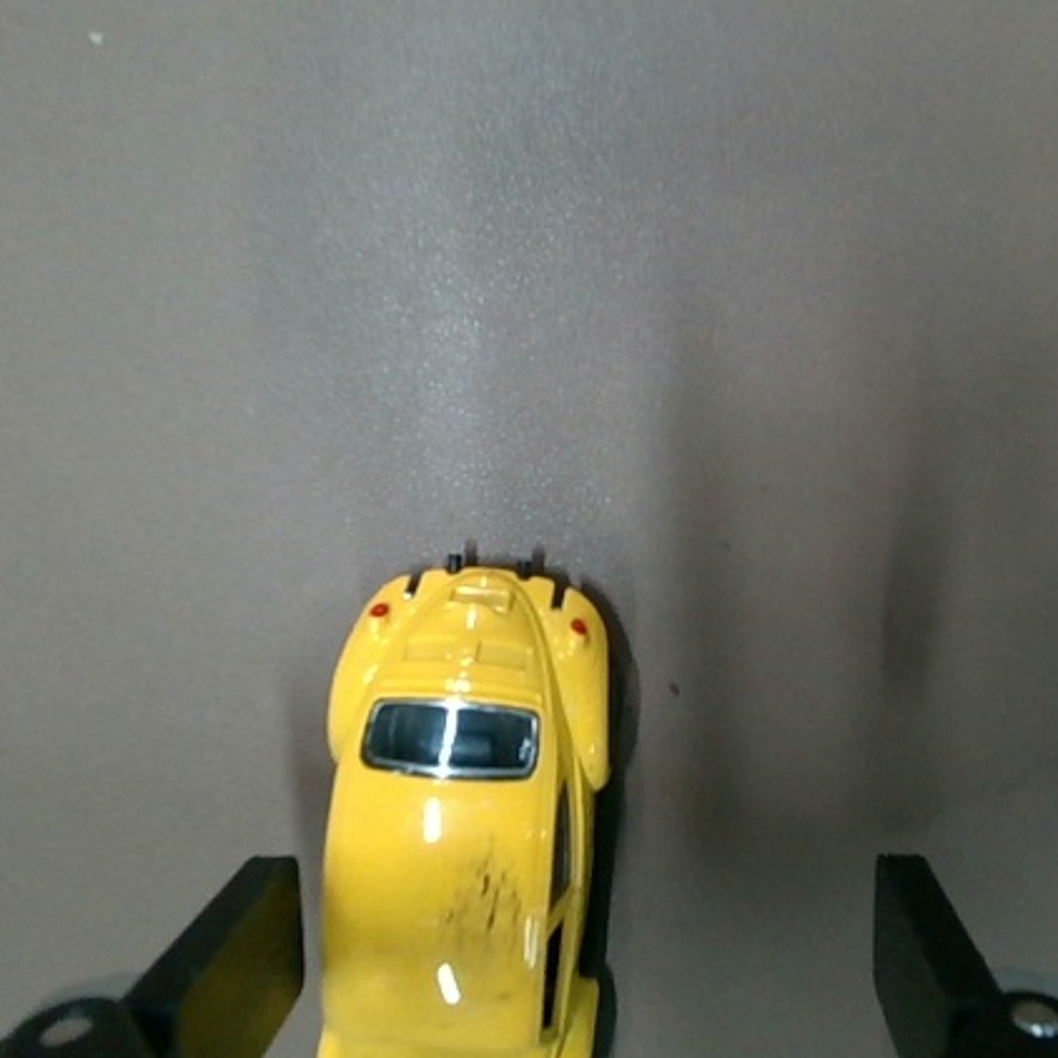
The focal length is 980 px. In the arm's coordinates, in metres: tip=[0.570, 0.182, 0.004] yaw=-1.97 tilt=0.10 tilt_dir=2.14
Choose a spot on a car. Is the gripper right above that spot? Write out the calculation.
Car: at (462, 833)
Spot straight below the gripper: (591, 874)
Gap right in the picture ≈ -0.013 m
Gap up in the picture ≈ 0.025 m
Picture right, in the arm's axes = (cos(yaw), sin(yaw)) = (cos(-1.97), sin(-1.97)) = (-0.389, -0.921)
Picture up, in the arm's axes = (-sin(yaw), cos(yaw)) = (0.921, -0.389)
Move = gap right · picture right + gap up · picture up = -0.013 · (-0.389, -0.921) + 0.025 · (0.921, -0.389) = (0.028, 0.002) m
Goal = tip + move = (0.570, 0.182) + (0.028, 0.002) = (0.598, 0.184) m
Length of the move = √(0.028² + 0.002²) = 0.028 m
Lined up (within 0.02 m)? 0.028 ≥ 0.02, so no
